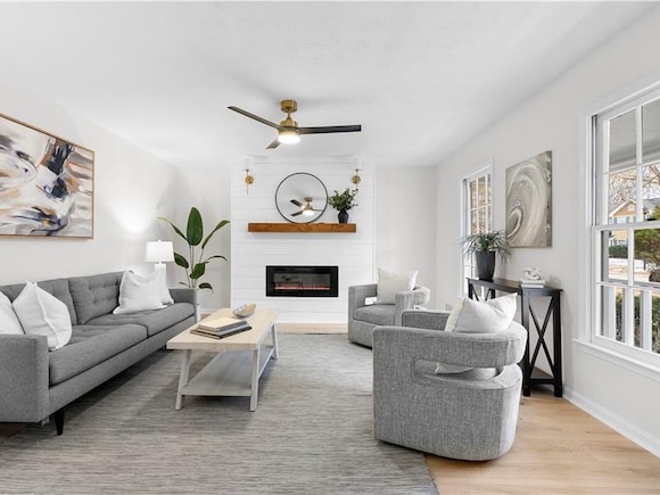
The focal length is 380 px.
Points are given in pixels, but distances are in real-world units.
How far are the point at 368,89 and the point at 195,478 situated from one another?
3.03 meters

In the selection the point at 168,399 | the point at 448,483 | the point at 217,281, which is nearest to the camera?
the point at 448,483

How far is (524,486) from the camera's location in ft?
6.27

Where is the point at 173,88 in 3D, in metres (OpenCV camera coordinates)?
(-1.33, -1.35, 3.16)

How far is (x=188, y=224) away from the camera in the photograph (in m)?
5.65

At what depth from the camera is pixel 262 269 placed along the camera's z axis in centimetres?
575

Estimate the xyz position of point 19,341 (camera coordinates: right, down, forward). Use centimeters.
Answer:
(-175, 53, 208)

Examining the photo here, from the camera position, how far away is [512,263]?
3.81 metres

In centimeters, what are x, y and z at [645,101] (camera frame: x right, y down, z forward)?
(194, -90, 239)

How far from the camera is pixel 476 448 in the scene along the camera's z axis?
6.69 feet

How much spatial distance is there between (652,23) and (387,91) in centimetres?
172

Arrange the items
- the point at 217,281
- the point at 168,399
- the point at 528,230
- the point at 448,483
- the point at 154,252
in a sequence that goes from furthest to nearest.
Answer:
the point at 217,281 → the point at 154,252 → the point at 528,230 → the point at 168,399 → the point at 448,483

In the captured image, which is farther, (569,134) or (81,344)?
(569,134)

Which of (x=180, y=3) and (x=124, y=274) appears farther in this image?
(x=124, y=274)

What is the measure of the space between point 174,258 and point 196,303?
1.24 m

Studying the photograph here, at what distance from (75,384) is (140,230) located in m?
3.04

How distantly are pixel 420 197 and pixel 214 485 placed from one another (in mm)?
5371

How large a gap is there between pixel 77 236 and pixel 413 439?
3.59 metres

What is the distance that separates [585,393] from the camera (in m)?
2.74

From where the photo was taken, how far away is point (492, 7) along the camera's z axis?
7.10 ft

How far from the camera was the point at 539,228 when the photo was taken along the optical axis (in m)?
3.31

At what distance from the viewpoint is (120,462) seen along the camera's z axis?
2.04 meters

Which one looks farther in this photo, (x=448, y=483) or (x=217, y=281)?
(x=217, y=281)
